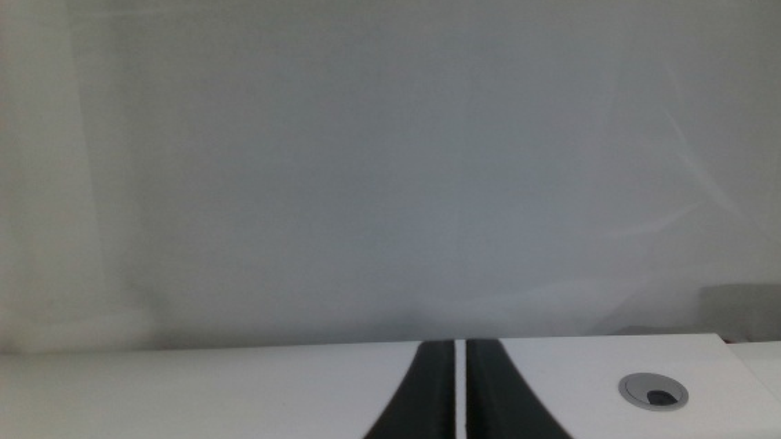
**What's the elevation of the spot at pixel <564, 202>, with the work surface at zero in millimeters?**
Measured up from the work surface, the spot at pixel <564, 202> is at 141 millimetres.

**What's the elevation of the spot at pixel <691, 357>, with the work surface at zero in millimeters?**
Relative to the work surface, the height of the spot at pixel <691, 357> is 0 millimetres.

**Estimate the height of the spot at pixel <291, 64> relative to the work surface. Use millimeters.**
Relative to the work surface, the height of the spot at pixel <291, 64> is 276 millimetres.

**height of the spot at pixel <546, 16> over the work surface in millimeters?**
The spot at pixel <546, 16> is 318 millimetres above the work surface.

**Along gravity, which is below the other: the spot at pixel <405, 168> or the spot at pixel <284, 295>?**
The one that's lower is the spot at pixel <284, 295>.

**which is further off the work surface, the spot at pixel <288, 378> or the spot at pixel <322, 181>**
Of the spot at pixel <288, 378> and the spot at pixel <322, 181>, the spot at pixel <322, 181> is higher.

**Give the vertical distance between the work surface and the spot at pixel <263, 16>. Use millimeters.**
The spot at pixel <263, 16> is 316 millimetres above the work surface.

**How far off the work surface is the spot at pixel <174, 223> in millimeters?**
Relative to the work surface, the height of the spot at pixel <174, 223> is 128 millimetres.

